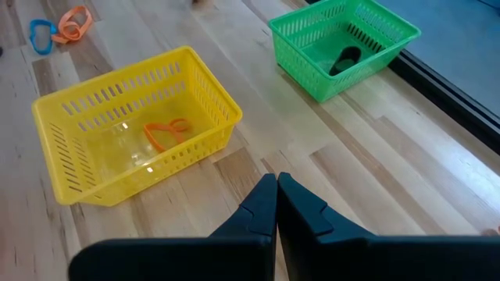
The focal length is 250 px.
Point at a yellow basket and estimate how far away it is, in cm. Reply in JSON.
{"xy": [133, 126], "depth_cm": 27.5}
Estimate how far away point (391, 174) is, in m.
0.263
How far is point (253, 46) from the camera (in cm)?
35.8
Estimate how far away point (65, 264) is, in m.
0.205
